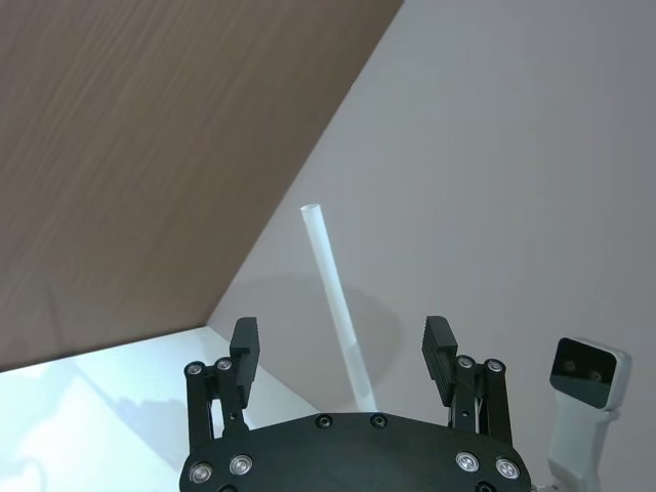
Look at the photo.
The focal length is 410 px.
**Can you tell me which is farther away, the spot at pixel column 590, row 33 or the spot at pixel column 41, row 375?
(A) the spot at pixel column 590, row 33
(B) the spot at pixel column 41, row 375**
(A)

**distance from camera to the spot at pixel column 288, row 467?
(A) 6cm
(B) 12cm
(C) 1cm
(D) 3cm**
(B)

**Tell me: the spot at pixel column 93, row 35 or the spot at pixel column 230, row 272, which is nearer the camera?
(A) the spot at pixel column 93, row 35
(B) the spot at pixel column 230, row 272**
(A)

**The spot at pixel column 29, row 341 is how far from the camera?
(A) 43cm
(B) 8cm
(C) 25cm
(D) 14cm**
(A)

